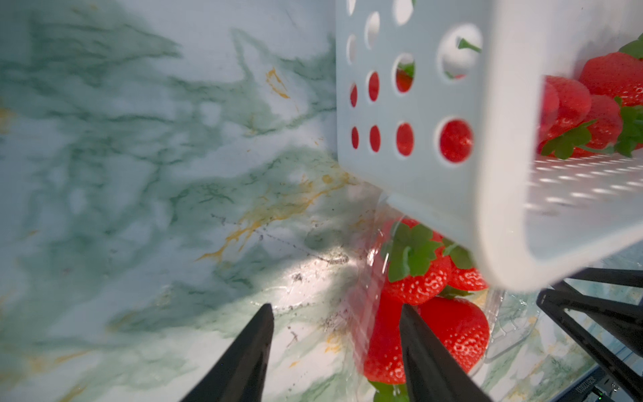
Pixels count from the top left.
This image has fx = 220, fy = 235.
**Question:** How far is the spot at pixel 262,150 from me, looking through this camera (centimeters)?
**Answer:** The spot at pixel 262,150 appears at a camera distance of 9.7 centimeters.

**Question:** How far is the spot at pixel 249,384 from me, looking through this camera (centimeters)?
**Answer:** The spot at pixel 249,384 appears at a camera distance of 7.6 centimeters.

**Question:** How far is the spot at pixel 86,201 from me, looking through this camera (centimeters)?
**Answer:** The spot at pixel 86,201 appears at a camera distance of 7.8 centimeters.

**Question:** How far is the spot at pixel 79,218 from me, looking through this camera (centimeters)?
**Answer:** The spot at pixel 79,218 appears at a camera distance of 7.8 centimeters.

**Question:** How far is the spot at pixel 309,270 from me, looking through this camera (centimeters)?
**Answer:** The spot at pixel 309,270 appears at a camera distance of 11.8 centimeters.

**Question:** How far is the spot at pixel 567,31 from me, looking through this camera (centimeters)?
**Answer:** The spot at pixel 567,31 appears at a camera distance of 16.2 centimeters.

